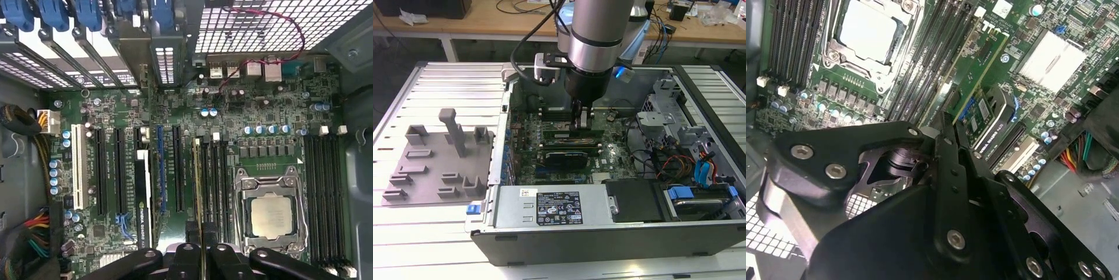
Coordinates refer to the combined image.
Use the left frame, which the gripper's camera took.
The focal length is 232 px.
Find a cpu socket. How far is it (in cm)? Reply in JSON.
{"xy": [269, 215], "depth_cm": 24.2}
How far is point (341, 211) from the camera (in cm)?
25.0
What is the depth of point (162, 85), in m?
0.240
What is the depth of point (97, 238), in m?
0.242
